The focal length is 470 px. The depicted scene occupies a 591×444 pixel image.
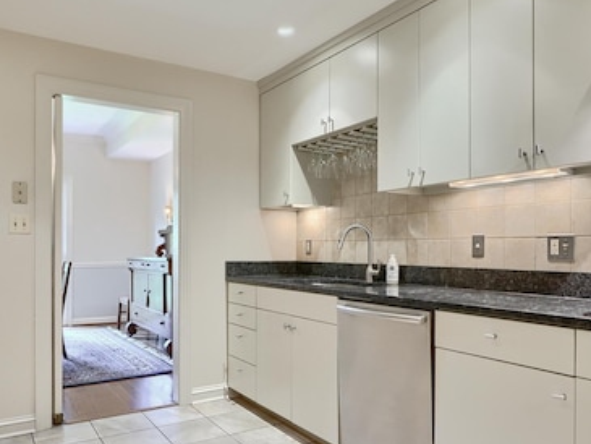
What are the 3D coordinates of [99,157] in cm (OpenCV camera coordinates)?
(-282, -90, 667)

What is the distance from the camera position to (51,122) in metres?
2.78

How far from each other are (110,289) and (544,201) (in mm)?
5852

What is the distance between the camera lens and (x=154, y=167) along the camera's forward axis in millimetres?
6986

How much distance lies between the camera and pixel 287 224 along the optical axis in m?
3.67

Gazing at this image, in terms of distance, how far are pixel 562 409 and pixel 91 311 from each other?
6.13 meters

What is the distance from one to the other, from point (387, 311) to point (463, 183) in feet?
2.46

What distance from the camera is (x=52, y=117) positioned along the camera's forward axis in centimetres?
279

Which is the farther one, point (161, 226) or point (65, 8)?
point (161, 226)

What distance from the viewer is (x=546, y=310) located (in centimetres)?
160

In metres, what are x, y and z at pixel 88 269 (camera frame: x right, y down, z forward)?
(-2.90, 0.68, 6.38)

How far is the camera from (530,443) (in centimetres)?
152

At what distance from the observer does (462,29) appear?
217 centimetres

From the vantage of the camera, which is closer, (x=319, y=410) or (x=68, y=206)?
(x=319, y=410)

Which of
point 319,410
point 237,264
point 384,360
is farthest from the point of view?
point 237,264

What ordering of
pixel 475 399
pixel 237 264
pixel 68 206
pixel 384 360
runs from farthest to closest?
1. pixel 68 206
2. pixel 237 264
3. pixel 384 360
4. pixel 475 399

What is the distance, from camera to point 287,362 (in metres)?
2.72

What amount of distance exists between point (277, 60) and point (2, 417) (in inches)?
109

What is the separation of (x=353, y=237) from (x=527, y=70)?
5.05ft

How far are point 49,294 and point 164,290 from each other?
1802 mm

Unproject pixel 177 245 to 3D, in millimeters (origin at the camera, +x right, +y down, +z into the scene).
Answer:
(-819, 168, 3188)

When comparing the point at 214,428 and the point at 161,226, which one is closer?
the point at 214,428

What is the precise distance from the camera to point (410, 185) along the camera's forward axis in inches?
93.6
